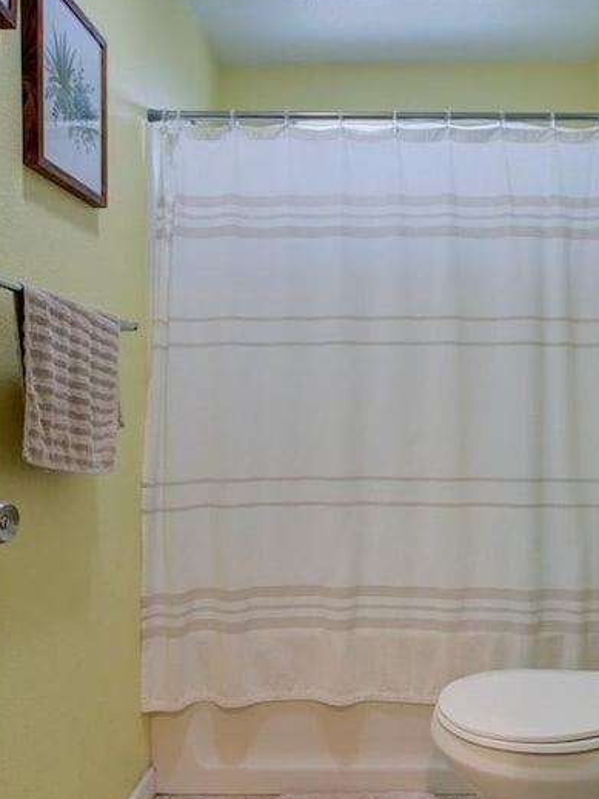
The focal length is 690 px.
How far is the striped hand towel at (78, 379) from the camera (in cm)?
132.5
